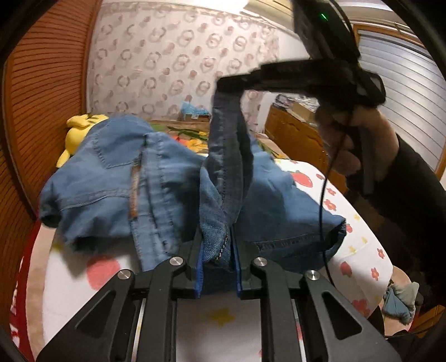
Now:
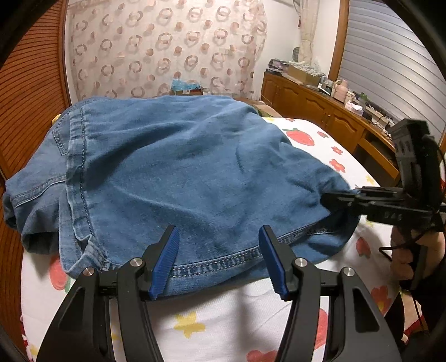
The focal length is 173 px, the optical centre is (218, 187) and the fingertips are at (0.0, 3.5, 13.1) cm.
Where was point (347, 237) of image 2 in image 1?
[333, 258]
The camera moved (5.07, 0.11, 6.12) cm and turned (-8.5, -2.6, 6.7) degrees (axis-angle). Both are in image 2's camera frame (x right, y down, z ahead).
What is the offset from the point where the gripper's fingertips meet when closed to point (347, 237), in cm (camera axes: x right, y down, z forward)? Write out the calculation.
Match in image 1: (333, 258)
Lens distortion: too large to triangulate
Depth by eye ≈ 14.7 cm
Right of the camera ≈ 14.5 cm
Down from the camera ≈ 5.6 cm
Offset = (right, down, depth) - fingertips = (14.5, 5.6, 14.7) - (0.0, 3.5, 13.1) = (14.5, 2.1, 1.6) cm
Would the fingertips close on that exact spot? no
